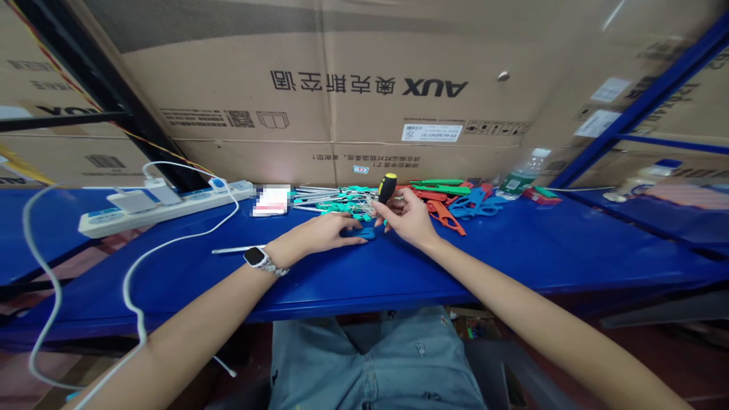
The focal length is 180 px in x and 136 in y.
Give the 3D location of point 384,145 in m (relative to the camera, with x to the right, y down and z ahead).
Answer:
(0.035, -0.199, 0.461)

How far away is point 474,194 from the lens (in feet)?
1.598

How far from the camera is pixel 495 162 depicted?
536 mm

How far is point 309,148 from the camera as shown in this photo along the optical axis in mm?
454

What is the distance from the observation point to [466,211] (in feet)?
1.445

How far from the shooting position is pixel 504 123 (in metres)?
0.442

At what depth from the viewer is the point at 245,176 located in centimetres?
49.9

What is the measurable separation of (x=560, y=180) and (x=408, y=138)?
23.09 inches

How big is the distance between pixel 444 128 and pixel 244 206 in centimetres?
53.4

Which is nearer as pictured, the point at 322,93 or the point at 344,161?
the point at 322,93

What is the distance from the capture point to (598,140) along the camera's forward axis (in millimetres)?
521

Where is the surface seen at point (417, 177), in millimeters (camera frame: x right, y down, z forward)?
(142, -110, 553)

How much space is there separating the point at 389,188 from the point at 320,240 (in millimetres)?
149

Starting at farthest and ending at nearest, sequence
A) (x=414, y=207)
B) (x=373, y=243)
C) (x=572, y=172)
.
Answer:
(x=572, y=172) → (x=373, y=243) → (x=414, y=207)

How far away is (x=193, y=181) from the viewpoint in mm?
506

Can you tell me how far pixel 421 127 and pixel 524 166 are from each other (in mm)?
317

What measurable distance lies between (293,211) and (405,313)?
1.378 ft

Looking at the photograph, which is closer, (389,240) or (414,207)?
(414,207)

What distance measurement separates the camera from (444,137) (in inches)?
17.89

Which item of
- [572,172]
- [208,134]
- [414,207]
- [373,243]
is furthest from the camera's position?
[572,172]

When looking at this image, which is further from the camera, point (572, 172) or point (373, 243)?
point (572, 172)

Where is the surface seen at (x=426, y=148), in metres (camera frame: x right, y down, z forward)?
(0.147, -0.195, 0.474)

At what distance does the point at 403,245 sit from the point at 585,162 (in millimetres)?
689
